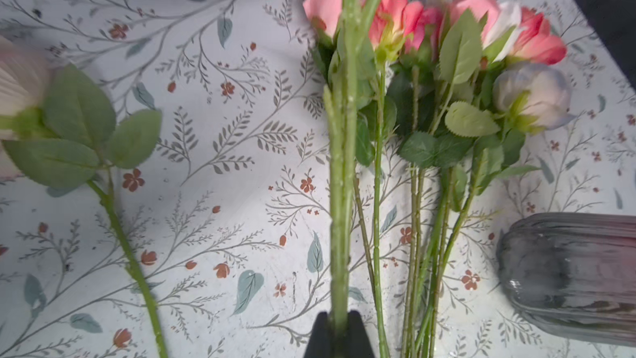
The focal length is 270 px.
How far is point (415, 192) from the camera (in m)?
0.266
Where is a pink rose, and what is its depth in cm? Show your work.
Position in the image: (538, 46)
Opposite edges: (521, 32), (563, 43)
Size in the image = √((563 - 521)² + (43 - 32)²) = 43 px
Real size ≈ 4.6 cm
Distance = focal length · real size / size in the image = 270 · 4.6 / 43 = 28.9 cm
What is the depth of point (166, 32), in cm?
25.9
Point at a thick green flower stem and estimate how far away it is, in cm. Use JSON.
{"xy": [105, 197], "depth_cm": 21.3}
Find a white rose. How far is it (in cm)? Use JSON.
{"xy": [535, 78], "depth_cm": 26.7}
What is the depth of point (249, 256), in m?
0.230
